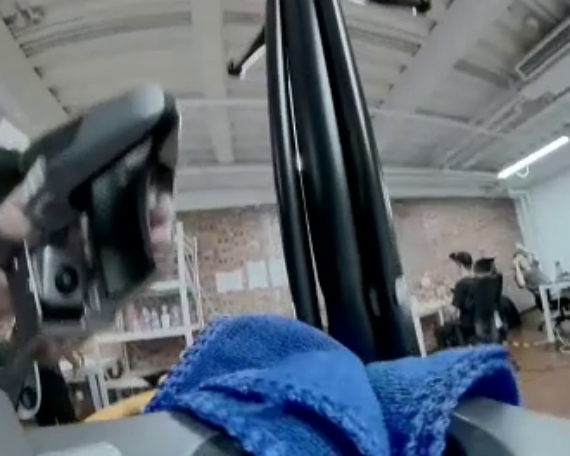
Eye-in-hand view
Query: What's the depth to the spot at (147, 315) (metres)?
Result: It's 2.60 m away.
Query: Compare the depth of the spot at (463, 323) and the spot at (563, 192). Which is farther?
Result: Farther: the spot at (563, 192)
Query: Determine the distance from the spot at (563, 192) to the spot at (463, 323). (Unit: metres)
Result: I get 3.56 m.
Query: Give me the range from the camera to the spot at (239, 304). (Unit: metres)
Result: I'd say 3.27 m.
